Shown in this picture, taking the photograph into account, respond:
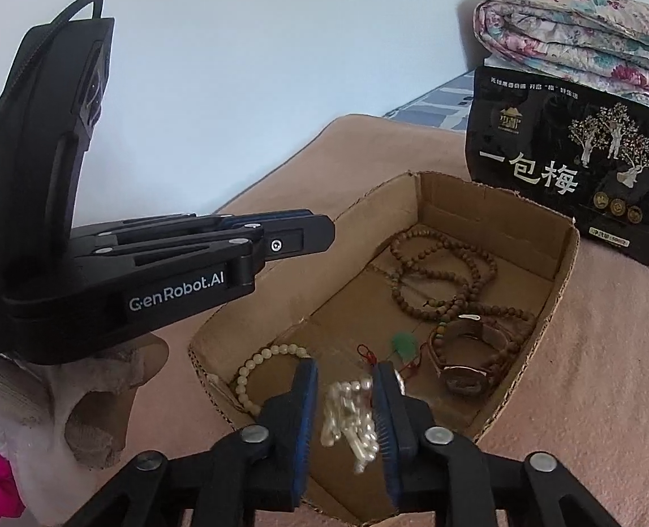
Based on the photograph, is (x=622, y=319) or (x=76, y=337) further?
(x=622, y=319)

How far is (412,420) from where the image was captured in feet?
0.254

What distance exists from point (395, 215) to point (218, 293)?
0.242 meters

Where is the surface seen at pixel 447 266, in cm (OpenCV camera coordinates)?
(10.8, 0.2, 29.4)

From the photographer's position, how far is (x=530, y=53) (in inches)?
29.60

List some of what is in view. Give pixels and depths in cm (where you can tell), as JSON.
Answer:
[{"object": "brown wooden bead necklace", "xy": [427, 269]}, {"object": "open cardboard box", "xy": [566, 258]}, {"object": "white pearl necklace", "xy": [348, 419]}, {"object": "cream bead bracelet", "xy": [263, 365]}, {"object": "black snack bag", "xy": [574, 167], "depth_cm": 27.0}, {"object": "watch", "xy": [472, 354], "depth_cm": 22.7}]

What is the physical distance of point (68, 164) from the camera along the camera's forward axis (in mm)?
81

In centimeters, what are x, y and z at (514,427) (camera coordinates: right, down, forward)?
(12.1, 10.4, 18.1)

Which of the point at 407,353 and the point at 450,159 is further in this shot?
the point at 450,159

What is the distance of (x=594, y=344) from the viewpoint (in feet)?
0.670

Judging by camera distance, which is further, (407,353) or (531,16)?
(531,16)

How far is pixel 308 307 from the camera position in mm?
287

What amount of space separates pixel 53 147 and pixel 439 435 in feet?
0.413

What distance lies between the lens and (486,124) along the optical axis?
1.060 feet

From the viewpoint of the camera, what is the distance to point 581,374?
0.191 meters

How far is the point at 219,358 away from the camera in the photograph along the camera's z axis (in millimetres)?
239

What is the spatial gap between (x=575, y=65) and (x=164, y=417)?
118.4 cm

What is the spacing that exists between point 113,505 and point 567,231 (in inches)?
11.80
